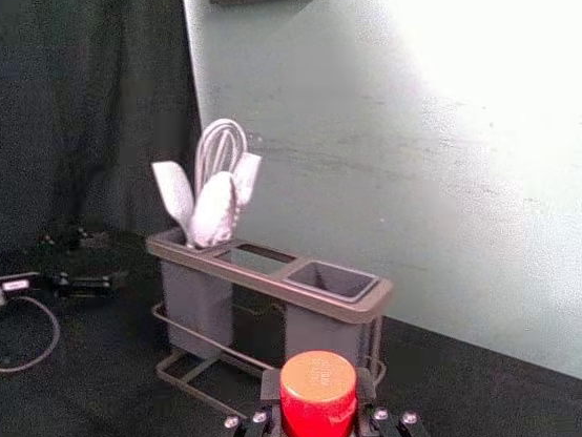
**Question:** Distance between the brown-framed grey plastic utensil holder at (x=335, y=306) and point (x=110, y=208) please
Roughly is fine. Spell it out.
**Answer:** Eighty-three centimetres.

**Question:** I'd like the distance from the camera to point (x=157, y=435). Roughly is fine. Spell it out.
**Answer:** Thirty-seven centimetres.

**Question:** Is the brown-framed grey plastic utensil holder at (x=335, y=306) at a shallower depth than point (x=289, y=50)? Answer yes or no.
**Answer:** Yes.

